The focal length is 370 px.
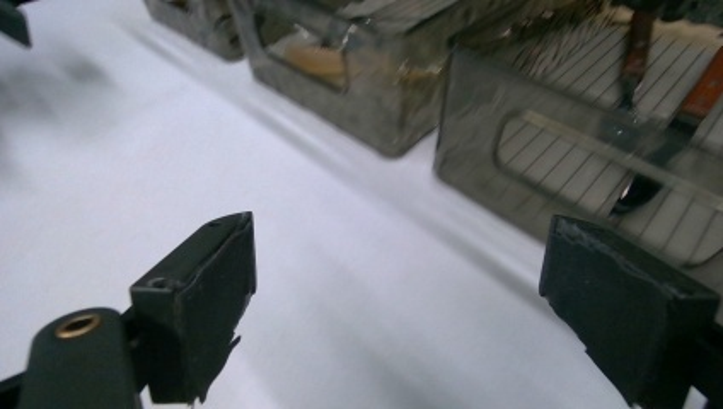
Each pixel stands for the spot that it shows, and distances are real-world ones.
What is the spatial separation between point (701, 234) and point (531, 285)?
0.092 meters

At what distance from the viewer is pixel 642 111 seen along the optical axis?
236 mm

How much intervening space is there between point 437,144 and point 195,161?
148 millimetres

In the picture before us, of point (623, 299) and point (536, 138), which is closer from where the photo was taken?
point (623, 299)

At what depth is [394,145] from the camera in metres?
0.212

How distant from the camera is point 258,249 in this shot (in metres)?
0.185

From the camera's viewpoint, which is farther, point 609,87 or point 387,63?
point 609,87

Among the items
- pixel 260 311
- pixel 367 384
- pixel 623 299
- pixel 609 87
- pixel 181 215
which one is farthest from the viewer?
pixel 609 87

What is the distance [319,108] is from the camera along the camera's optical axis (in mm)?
241

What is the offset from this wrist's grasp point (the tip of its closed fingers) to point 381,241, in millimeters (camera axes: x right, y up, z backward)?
(1, -11, -70)

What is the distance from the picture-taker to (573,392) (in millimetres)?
134

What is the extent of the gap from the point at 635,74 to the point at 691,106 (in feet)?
0.137

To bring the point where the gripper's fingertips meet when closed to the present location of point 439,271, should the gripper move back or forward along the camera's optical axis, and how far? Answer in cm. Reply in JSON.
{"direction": "forward", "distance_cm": 5.8}

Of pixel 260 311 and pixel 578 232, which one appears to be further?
pixel 260 311

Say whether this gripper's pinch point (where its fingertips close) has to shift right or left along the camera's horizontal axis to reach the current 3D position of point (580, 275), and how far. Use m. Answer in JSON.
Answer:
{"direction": "right", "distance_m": 0.040}

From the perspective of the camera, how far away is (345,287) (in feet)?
0.553

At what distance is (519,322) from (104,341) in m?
0.145

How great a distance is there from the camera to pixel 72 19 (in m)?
0.386

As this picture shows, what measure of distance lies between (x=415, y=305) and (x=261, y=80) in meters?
0.205

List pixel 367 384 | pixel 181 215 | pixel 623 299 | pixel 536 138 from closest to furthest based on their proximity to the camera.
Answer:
pixel 623 299
pixel 367 384
pixel 181 215
pixel 536 138

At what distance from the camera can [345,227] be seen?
0.623 feet

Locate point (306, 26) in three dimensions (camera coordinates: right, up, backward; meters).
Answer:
(-0.030, 0.096, -0.199)

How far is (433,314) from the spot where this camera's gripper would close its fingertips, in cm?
6.5

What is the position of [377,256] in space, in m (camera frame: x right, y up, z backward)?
(0.008, -0.025, -0.177)

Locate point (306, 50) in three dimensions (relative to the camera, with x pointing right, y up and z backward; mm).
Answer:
(-41, 114, -274)

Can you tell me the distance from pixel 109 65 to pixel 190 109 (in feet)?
0.393

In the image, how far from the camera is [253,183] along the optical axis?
215 mm
